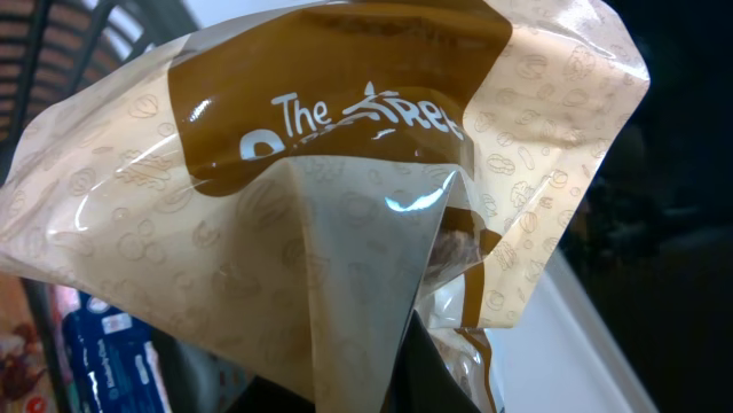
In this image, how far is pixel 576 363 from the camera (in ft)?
1.30

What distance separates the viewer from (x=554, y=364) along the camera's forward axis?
39.9 cm

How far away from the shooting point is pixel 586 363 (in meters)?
0.40

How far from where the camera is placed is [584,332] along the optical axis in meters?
0.40
